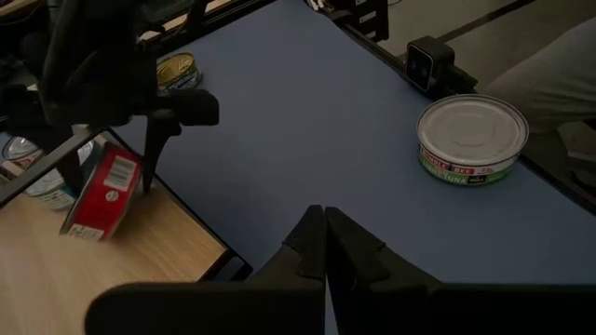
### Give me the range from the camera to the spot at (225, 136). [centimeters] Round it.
41

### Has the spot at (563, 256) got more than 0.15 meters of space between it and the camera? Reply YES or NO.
YES

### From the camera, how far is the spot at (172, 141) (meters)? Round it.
0.43

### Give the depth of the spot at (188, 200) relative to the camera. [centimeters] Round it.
35

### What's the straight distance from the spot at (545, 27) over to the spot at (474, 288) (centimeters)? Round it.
220

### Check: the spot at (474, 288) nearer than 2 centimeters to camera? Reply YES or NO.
NO

